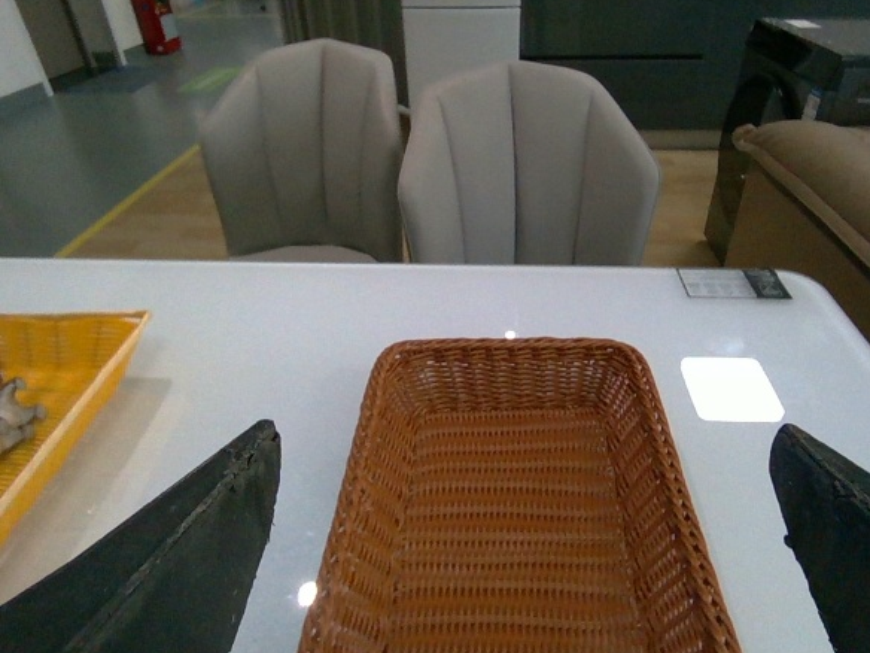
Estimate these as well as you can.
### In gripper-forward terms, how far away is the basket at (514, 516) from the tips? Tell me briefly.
Along the tool axis, the basket at (514, 516) sits beyond the tool tip by 245 mm.

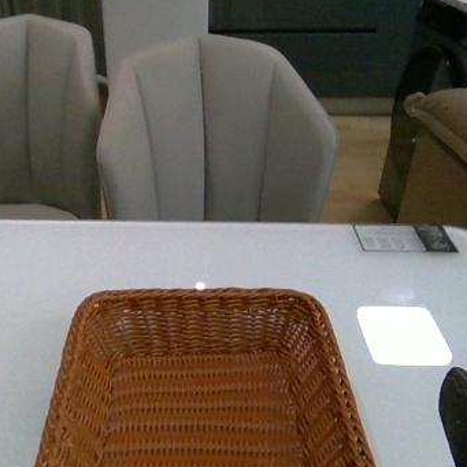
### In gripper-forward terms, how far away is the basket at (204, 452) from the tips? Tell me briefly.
Along the tool axis, the basket at (204, 452) sits beyond the tool tip by 245 mm.

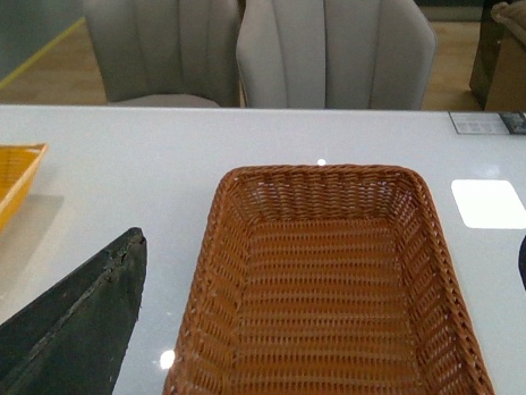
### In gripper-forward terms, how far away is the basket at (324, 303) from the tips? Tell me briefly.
Along the tool axis, the basket at (324, 303) sits beyond the tool tip by 242 mm.

